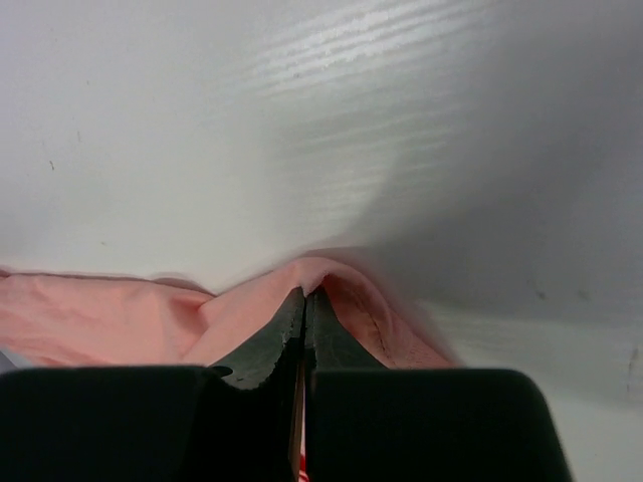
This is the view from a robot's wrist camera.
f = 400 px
- Which is farther away in this picture, the cloth near column 332, row 276 or the spot at column 175, row 186?
- The spot at column 175, row 186.
- Range to the spot at column 267, row 83?
- Approx. 11.8 centimetres.
- Which is closer to where the photo was taken from, the spot at column 552, row 328 or the spot at column 300, row 360?
- The spot at column 300, row 360.
- Judging from the image, how far is the spot at column 414, row 133 from the cloth near column 332, row 276?
- Approx. 6.2 centimetres.
- Looking at this photo, is the spot at column 198, row 118 farther from the camera than the spot at column 414, row 133?
- Yep.
- Where along the depth axis is the spot at column 595, row 307, counting from the camera?
- Approx. 10.7 centimetres.
- Estimate how far the spot at column 300, row 360 lies from the spot at column 552, row 328 in the physical scene.
- Approx. 8.2 centimetres.
